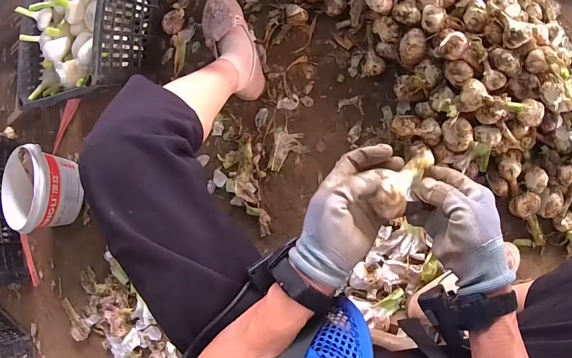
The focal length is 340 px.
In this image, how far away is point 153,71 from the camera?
28.81 inches

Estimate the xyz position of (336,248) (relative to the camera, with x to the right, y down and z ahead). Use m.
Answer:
(0.046, 0.064, 0.310)

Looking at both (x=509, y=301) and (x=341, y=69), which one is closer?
(x=509, y=301)

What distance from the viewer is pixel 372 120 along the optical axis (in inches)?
25.14

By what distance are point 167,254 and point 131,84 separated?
20.6cm

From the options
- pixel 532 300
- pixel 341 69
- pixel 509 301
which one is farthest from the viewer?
pixel 341 69

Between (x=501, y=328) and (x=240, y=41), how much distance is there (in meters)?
0.61

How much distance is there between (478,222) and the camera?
0.27 metres

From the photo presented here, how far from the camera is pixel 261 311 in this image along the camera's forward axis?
314 mm

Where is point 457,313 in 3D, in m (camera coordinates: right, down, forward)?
(0.167, 0.135, 0.292)

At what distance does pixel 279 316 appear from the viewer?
31.0 cm

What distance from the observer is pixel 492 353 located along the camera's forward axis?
0.25 meters

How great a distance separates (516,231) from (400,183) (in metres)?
0.41

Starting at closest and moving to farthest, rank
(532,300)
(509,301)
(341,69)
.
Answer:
(509,301) < (532,300) < (341,69)

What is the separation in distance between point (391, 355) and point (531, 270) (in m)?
0.39

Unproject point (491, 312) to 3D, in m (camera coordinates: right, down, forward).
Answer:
(0.183, 0.122, 0.254)

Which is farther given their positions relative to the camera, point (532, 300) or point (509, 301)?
point (532, 300)

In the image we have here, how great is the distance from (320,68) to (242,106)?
0.18m

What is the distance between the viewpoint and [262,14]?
664mm

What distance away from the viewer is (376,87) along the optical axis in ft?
2.10

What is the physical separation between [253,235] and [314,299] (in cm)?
34.4

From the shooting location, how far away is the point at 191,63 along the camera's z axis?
71.6 cm
